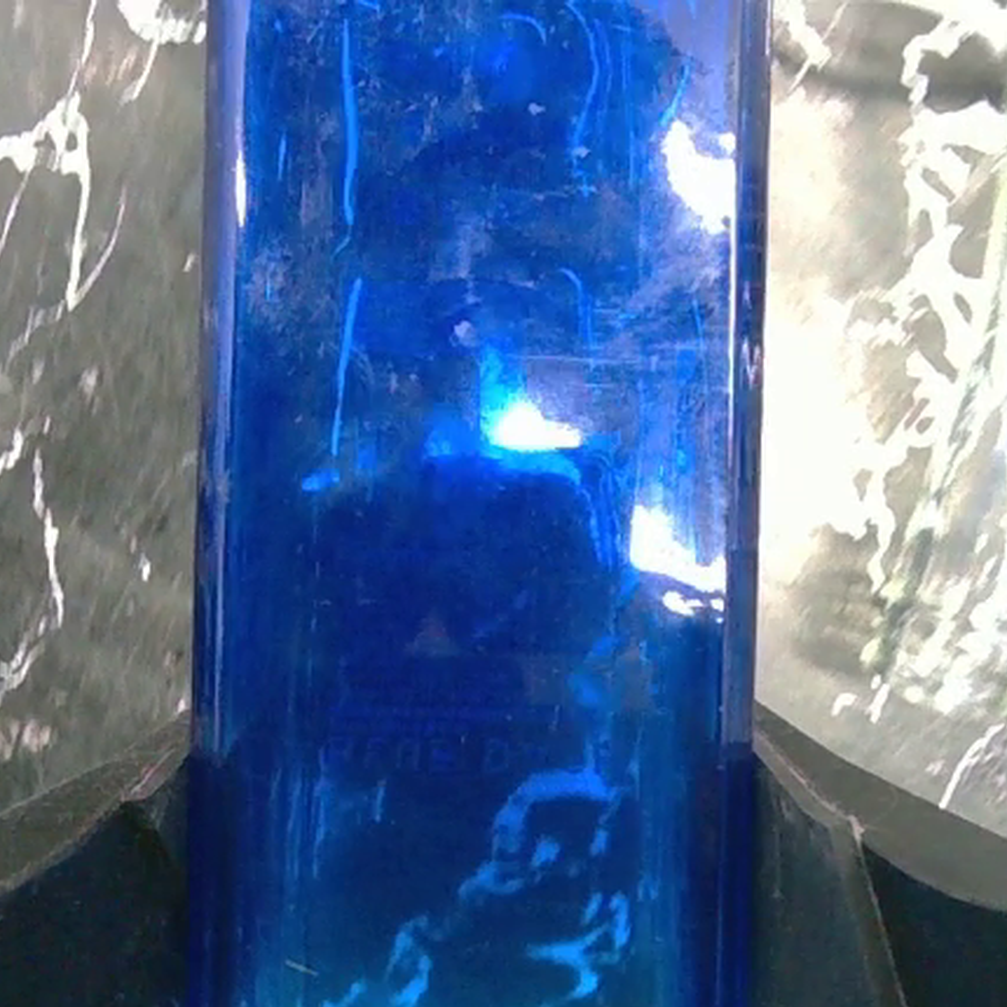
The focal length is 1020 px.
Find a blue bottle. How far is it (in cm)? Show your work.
Pixel: (485, 176)
Opposite edges: (200, 556), (755, 567)
Apparent size = √((755 - 200)² + (567 - 556)²) = 555 px
True size ≈ 5.8 cm
Distance = focal length · true size / apparent size = 1020 · 5.8 / 555 = 10.7 cm
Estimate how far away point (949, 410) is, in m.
0.215
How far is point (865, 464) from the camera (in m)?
0.216
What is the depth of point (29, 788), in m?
0.225
